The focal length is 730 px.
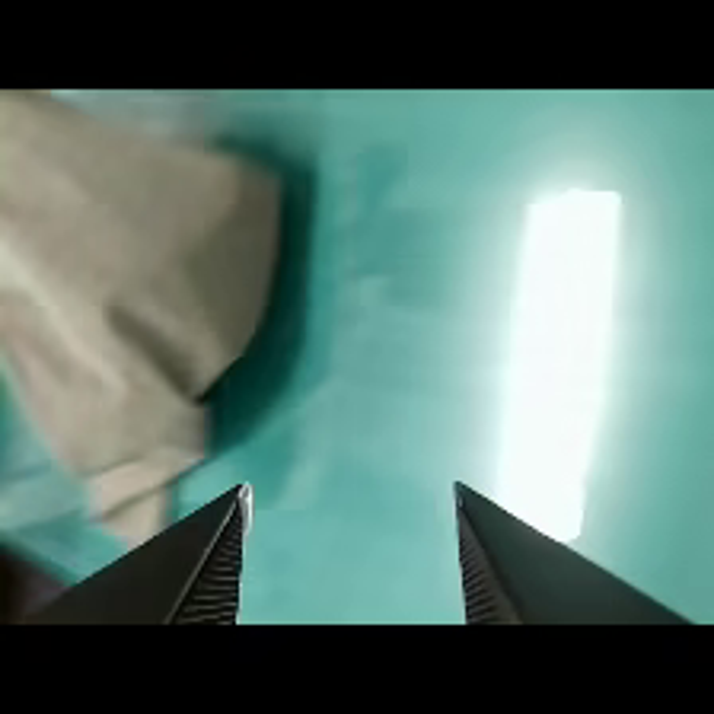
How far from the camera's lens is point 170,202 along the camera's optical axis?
1.183 ft

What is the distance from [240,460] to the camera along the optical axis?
448mm

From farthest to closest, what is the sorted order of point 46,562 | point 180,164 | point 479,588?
1. point 46,562
2. point 180,164
3. point 479,588

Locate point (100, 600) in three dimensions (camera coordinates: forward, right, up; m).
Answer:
(0.111, -0.032, -0.031)

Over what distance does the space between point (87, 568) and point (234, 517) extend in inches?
19.44

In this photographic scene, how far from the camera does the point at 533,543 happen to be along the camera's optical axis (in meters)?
0.130

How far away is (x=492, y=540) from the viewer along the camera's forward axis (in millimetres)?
134

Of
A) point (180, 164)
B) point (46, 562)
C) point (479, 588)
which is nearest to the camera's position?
point (479, 588)

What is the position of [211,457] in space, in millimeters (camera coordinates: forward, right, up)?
(467, -63, -39)

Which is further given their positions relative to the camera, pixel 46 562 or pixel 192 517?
pixel 46 562

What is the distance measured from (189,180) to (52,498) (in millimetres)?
361

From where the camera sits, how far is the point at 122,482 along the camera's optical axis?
52.8cm

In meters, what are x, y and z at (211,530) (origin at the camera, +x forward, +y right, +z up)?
(0.140, -0.019, -0.026)

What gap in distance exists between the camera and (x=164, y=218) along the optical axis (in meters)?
0.361

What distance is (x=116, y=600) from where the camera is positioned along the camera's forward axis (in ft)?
0.364

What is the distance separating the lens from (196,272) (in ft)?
1.220

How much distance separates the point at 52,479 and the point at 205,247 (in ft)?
1.083

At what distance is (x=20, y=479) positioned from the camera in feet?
2.134

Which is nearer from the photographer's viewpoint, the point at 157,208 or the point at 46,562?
the point at 157,208

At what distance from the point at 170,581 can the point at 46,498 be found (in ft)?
1.809
